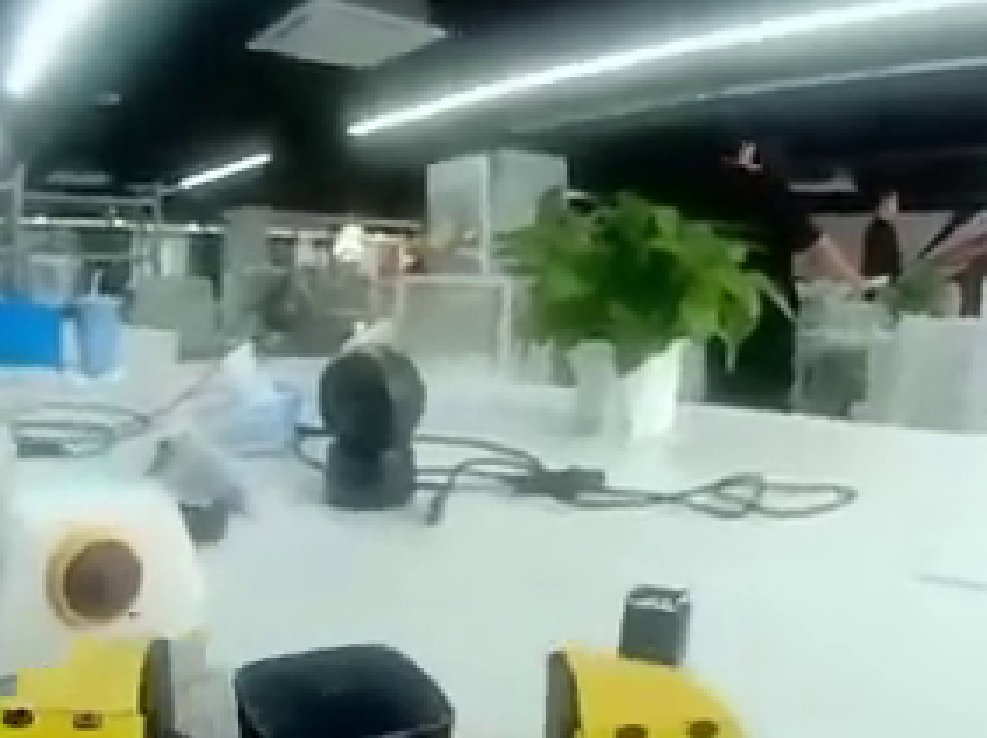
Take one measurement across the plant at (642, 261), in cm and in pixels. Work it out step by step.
True span ≈ 19.5 cm
Edges: (631, 196), (658, 348)
Apparent span = √((658 − 631)² + (348 − 196)²) = 154 px
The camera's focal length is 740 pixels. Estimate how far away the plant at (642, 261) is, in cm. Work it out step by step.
Depth = focal length × true span / apparent span = 740 × 19.5 / 154 = 93.7 cm
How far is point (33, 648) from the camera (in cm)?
15.4
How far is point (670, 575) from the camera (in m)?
0.459
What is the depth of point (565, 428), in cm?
101.8
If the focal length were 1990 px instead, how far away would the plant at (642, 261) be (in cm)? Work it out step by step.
Depth = focal length × true span / apparent span = 1990 × 19.5 / 154 = 252.0 cm
